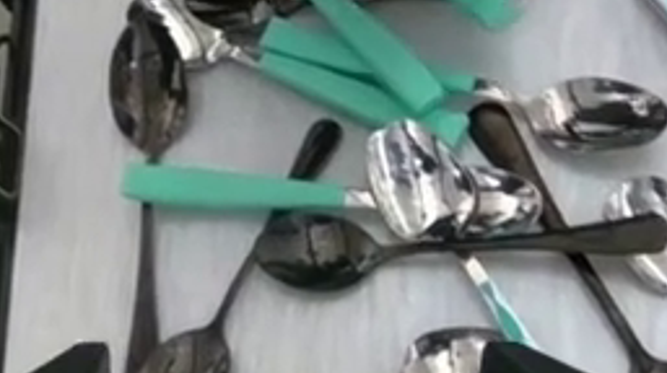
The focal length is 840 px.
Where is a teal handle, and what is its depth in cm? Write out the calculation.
Position in the image: (193, 187)
Edges: (123, 182), (343, 200)
Apparent size = sqrt((343 - 123)^2 + (200 - 182)^2) = 221 px
Physical size: about 10.9 cm
Distance = focal length * physical size / apparent size = 840 * 10.9 / 221 = 41.4 cm
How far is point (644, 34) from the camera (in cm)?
38.3
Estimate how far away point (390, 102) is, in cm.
39.9
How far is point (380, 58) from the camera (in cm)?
39.8
